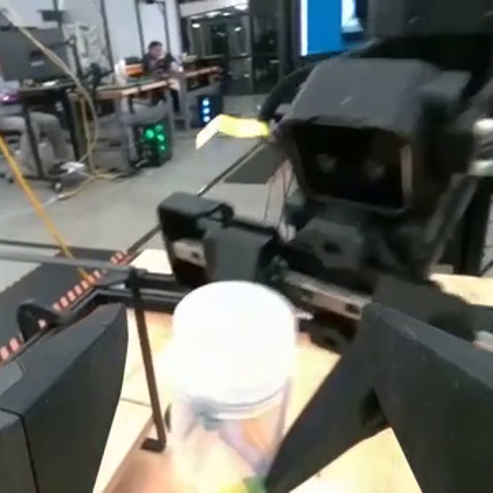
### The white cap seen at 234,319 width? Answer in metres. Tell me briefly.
The real-world width of the white cap seen at 234,319 is close to 0.031 metres.

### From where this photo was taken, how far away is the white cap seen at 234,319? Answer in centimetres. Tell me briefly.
The depth of the white cap seen at 234,319 is 11.3 centimetres.

